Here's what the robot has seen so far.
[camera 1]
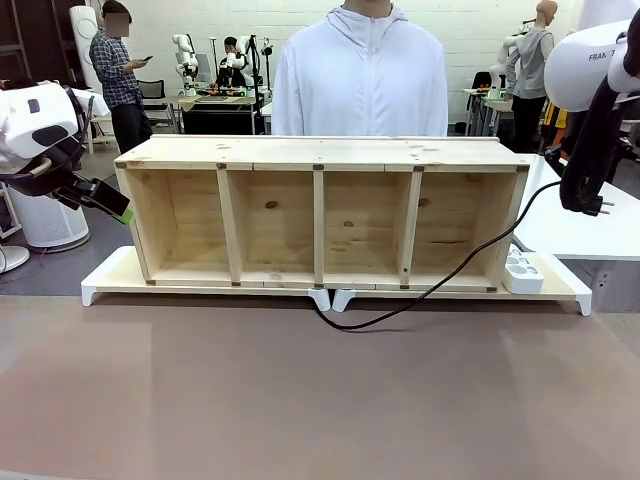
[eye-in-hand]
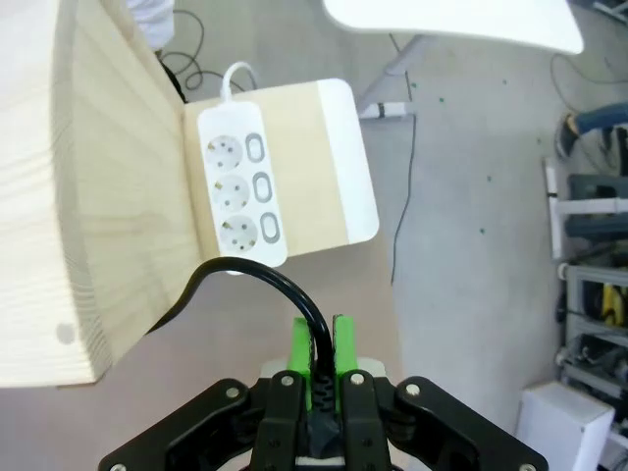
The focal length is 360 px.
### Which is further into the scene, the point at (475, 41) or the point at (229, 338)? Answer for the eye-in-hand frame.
The farther one is the point at (475, 41).

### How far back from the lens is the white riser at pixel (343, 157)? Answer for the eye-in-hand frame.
Its depth is about 16.1 inches.

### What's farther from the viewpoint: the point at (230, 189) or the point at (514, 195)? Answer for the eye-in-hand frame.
The point at (514, 195) is further away.

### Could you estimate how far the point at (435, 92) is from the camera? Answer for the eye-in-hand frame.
Looks like 56.3 inches.

